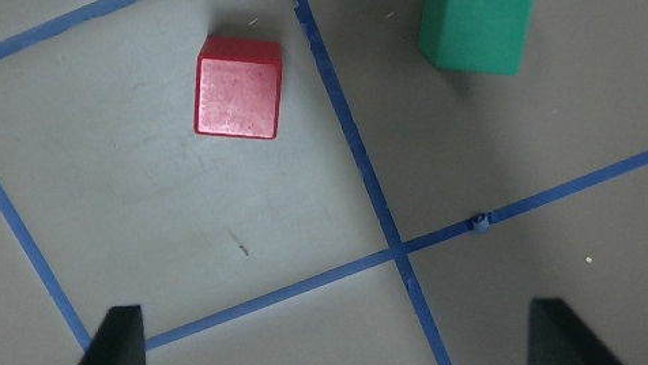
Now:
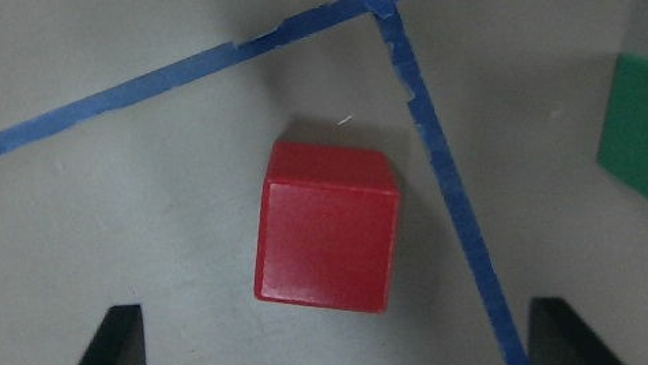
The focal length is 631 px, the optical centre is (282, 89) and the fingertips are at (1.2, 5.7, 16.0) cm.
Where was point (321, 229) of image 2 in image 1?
[235, 87]
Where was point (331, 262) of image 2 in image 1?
[242, 107]
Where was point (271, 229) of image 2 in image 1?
[203, 87]
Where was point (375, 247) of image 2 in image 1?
[270, 97]
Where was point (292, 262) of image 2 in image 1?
[217, 108]
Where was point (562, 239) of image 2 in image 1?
[396, 96]
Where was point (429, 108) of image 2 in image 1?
[308, 12]
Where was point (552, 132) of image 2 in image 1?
[388, 27]
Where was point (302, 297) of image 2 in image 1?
[224, 130]
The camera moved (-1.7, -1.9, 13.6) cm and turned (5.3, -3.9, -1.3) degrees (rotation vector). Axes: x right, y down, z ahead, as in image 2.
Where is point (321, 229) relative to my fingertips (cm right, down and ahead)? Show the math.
Match in image 1: (235, 87)
Lens distortion: small
Corrected for the turn = (235, 87) rotated by (-5.3, 3.9, 1.3) degrees = (277, 145)
Disparity in y = 145 − 229 = -84 px
Pixels from centre = 145 − 89 = 56 px
Depth = (focal length × move down − pixels from centre × move ahead) / disparity = (631 × (-1.9) − 56 × 13.6) / (-84) = (-1198.9 − 761.6) / (-84) = -1960.5 / (-84) = 23.3 cm
Right of the camera = (x − centre x) × depth / focal length = (321 − 282) × 23.3 / 631 = 1.4 cm
Down from the camera = (y − centre y) × depth / focal length = (229 − 89) × 23.3 / 631 = 5.2 cm
From the fingertips = (right, down, depth) − fingertips = (1.4, 5.2, 23.3) − (1.2, 5.7, 16.0) = (0.2, -0.5, 7.3) cm
Between the fingers? no
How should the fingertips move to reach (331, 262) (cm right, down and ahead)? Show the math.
Match in image 1: (242, 107)
Lens distortion: small
Corrected for the turn = (242, 107) rotated by (-5.3, 3.9, 1.3) degrees = (284, 165)
Disparity in y = 165 − 262 = -97 px
Pixels from centre = 165 − 89 = 76 px
Depth = (focal length × move down − pixels from centre × move ahead) / disparity = (631 × (-1.9) − 76 × 13.6) / (-97) = (-1198.9 − 1033.6) / (-97) = -2232.5 / (-97) = 23.0 cm
Right of the camera = (x − centre x) × depth / focal length = (331 − 282) × 23.0 / 631 = 1.8 cm
Down from the camera = (y − centre y) × depth / focal length = (262 − 89) × 23.0 / 631 = 6.3 cm
From the fingertips = (right, down, depth) − fingertips = (1.8, 6.3, 23.0) − (1.2, 5.7, 16.0) = (0.6, 0.6, 7.0) cm
Between the fingers? no
